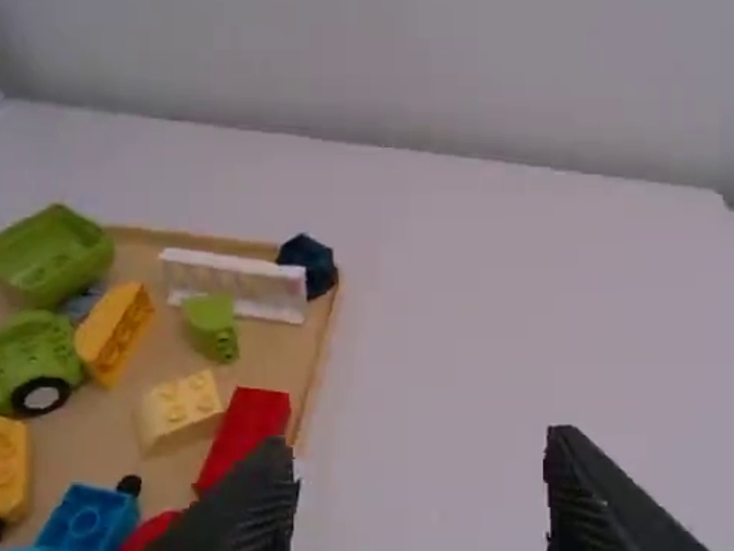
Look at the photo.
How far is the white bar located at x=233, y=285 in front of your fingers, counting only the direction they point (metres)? Depth-wise, along the approach, the white bar located at x=233, y=285 lies in front of the fingers by 0.271 metres.
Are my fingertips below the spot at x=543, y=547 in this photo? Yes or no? No.
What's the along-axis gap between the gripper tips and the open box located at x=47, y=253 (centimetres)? Along the gripper's pointing direction, the open box located at x=47, y=253 lies ahead of the fingertips by 28.1 centimetres.
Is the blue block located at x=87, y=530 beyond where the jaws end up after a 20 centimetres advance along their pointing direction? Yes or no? no
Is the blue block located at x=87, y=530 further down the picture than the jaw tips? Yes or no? Yes.
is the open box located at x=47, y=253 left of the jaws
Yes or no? yes
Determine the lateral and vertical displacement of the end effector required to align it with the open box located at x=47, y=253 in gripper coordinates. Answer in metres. To line the gripper up with the open box located at x=47, y=253 in its own frame, it should move 0.252 metres to the left and 0.104 metres down.
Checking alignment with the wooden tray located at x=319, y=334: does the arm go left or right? Compared with the jaws, the wooden tray located at x=319, y=334 is off to the left.
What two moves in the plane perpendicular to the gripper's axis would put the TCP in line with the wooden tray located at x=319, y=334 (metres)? To center the wooden tray located at x=319, y=334 on the tool axis, the gripper moves 0.068 metres to the left and 0.156 metres down.
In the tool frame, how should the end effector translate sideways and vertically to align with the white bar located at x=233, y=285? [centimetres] The alignment correction needed for the white bar located at x=233, y=285 in the gripper frame is 12.4 centimetres to the left and 12.2 centimetres down.
